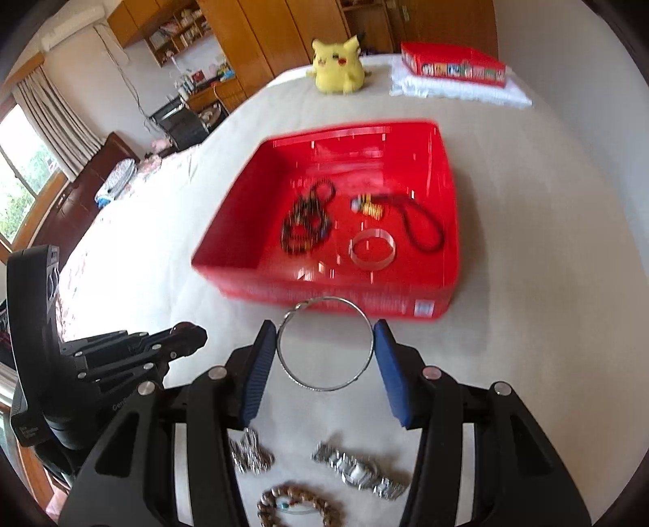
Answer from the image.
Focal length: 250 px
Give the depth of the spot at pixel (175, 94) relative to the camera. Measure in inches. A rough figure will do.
82in
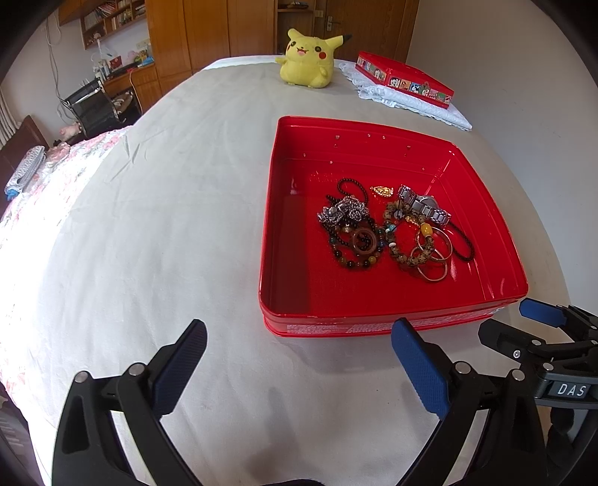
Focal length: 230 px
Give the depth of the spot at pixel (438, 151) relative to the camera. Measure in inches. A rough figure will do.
10in
